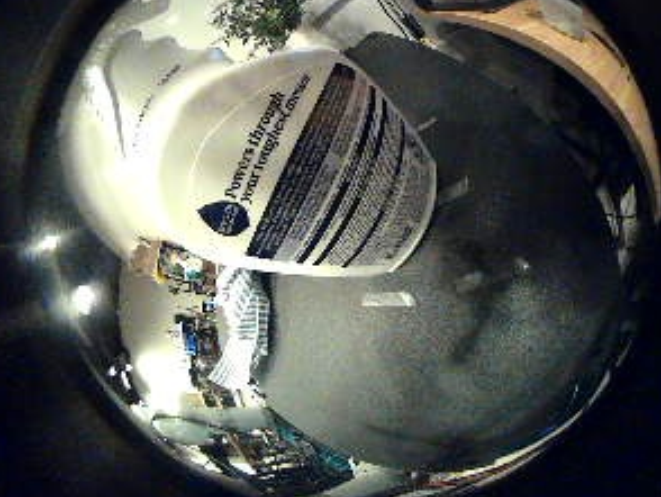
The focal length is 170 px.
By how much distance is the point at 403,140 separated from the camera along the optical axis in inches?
2.77

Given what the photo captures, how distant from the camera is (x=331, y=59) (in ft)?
0.130

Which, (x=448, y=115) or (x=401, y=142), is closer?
(x=401, y=142)

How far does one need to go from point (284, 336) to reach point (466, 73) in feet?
1.322

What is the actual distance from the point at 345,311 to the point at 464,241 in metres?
0.121

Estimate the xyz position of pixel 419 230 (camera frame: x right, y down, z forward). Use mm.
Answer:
(59, -10, 103)

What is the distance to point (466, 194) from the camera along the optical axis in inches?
3.57

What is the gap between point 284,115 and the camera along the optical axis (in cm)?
4.2

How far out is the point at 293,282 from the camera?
242 millimetres

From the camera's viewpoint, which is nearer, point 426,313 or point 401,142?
point 401,142

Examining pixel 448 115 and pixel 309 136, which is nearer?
pixel 309 136

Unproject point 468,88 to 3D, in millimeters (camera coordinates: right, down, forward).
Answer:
(130, -143, 77)

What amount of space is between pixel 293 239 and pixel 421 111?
0.178m

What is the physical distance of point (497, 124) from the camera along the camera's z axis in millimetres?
65

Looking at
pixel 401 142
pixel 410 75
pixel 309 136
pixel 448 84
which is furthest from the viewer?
pixel 410 75

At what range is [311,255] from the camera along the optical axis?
8.0 cm

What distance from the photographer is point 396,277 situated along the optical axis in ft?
0.424

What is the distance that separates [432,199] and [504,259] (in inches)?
2.48

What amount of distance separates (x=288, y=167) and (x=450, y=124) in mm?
149

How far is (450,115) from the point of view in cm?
9.6

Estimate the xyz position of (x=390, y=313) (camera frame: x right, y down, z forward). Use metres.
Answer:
(0.045, 0.054, 0.129)

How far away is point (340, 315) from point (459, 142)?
19.0 centimetres

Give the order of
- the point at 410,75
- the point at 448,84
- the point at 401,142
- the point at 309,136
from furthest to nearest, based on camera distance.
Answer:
1. the point at 410,75
2. the point at 448,84
3. the point at 401,142
4. the point at 309,136
